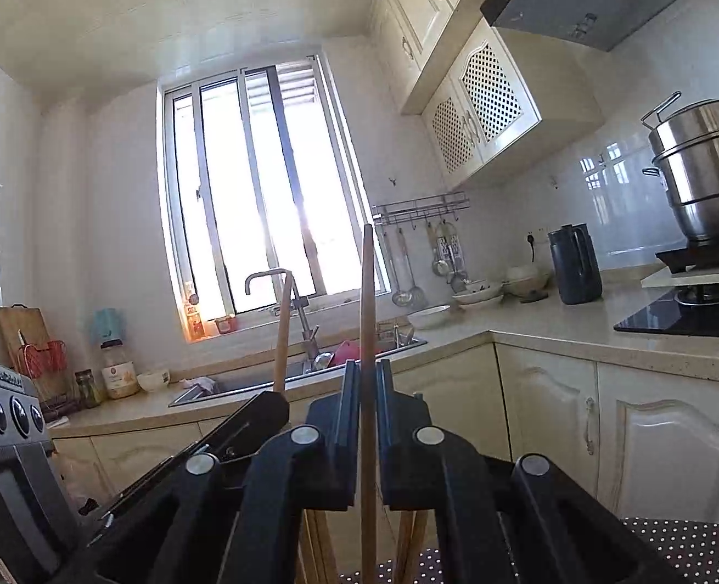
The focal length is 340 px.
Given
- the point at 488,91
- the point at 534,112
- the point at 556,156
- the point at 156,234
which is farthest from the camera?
the point at 156,234

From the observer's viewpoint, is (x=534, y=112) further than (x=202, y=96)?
No

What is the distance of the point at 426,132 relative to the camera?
150.9 centimetres

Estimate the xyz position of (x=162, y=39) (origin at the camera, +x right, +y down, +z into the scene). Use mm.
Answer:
(-949, -1186, 1056)

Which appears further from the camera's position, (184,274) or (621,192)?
(184,274)

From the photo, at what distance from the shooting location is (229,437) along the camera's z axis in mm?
121

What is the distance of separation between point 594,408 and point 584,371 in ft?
0.27

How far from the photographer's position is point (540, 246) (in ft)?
4.61

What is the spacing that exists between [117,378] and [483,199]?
6.073 feet

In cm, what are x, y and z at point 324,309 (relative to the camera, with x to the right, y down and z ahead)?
(-14.8, 7.4, 140.8)

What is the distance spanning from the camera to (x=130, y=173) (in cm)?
127.9

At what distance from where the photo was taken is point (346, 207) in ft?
5.11

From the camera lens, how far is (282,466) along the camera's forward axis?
0.07 meters

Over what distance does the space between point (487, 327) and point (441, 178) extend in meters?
0.86

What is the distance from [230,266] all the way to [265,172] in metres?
0.48

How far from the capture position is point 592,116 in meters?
0.79

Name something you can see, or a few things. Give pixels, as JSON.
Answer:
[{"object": "dotted mat", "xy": [695, 556]}, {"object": "window", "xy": [267, 188]}]

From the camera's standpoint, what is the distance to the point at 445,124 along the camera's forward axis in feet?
4.31
